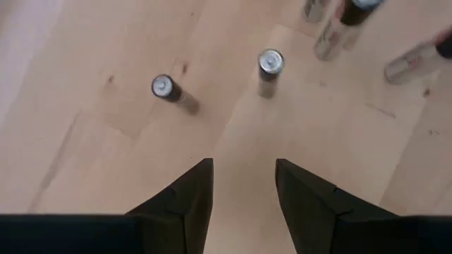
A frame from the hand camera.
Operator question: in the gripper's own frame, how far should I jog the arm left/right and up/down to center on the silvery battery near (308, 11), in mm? right by 37, up by 75
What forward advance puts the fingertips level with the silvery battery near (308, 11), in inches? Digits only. 2.1
